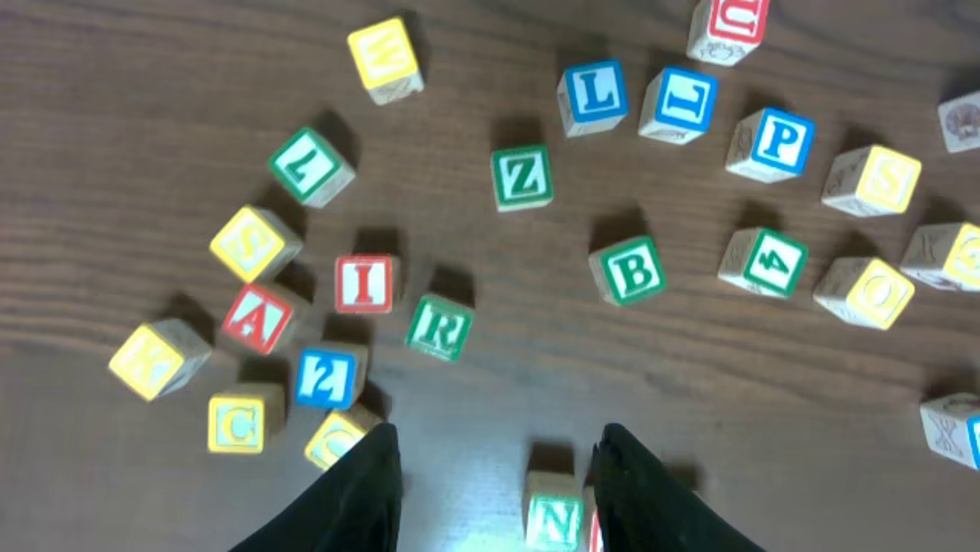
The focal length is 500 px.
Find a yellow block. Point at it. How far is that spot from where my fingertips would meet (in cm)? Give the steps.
Where the fingertips would meet: at (488, 452), depth ≈ 9.5 cm
Yellow block: at (378, 43), depth ≈ 26.1 cm
Ahead = object depth - fingertip depth = 26.1 - 9.5 = 16.6 cm
Right of the fingertips ≈ -5.9 cm
Down from the fingertips ≈ -15.6 cm
Total distance = sqrt(ahead^2 + right^2 + down^2) = sqrt(16.6^2 + (-5.9)^2 + (-15.6)^2) = 23.5 cm
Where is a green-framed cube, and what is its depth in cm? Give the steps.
Location: (311, 169)
Opposite edges: (289, 191), (333, 147)
Apparent size = sqrt((333 - 289)^2 + (191 - 147)^2) = 62 px
Actual size ≈ 3.3 cm
Distance = focal length * actual size / apparent size = 500 * 3.3 / 62 = 26.6 cm
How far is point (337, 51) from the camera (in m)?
0.29
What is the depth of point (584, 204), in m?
0.30
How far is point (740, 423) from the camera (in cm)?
30.3
